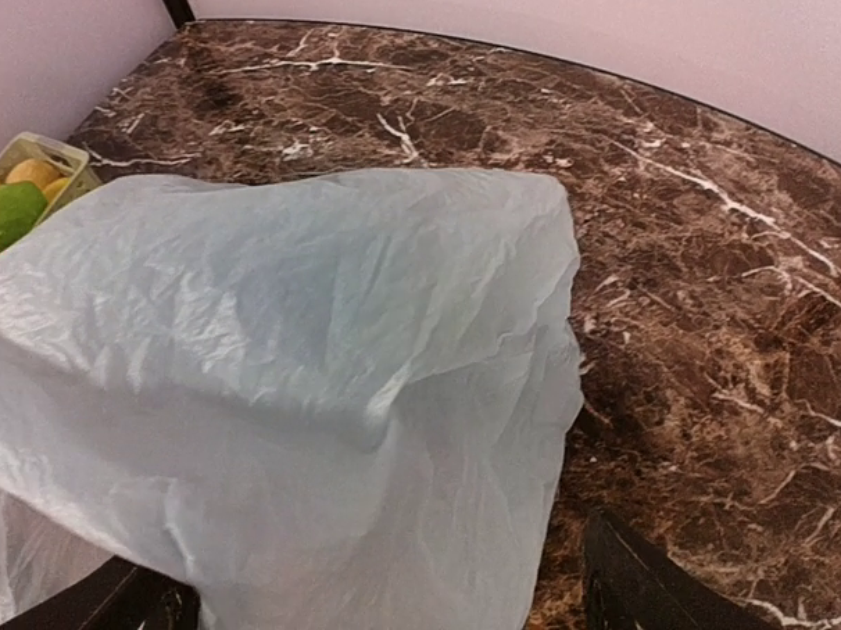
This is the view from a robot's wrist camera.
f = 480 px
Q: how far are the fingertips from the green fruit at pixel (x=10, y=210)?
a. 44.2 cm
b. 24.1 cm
a. 44.2 cm
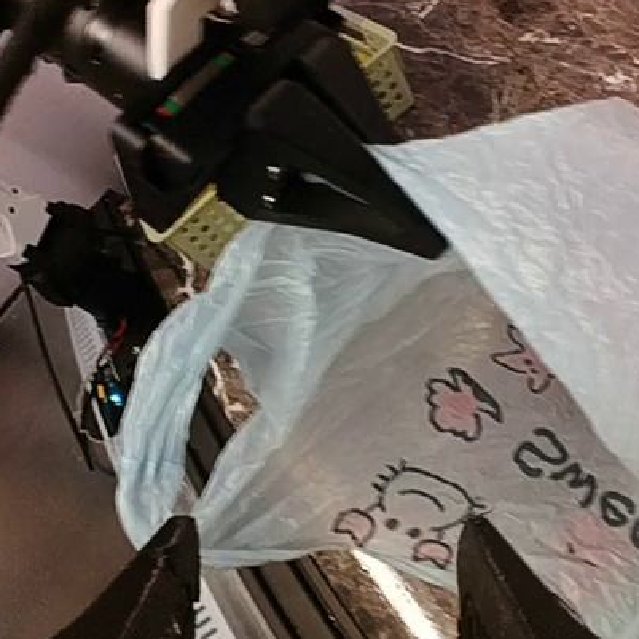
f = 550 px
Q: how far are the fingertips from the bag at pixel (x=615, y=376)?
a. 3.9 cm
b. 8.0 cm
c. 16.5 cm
b. 8.0 cm
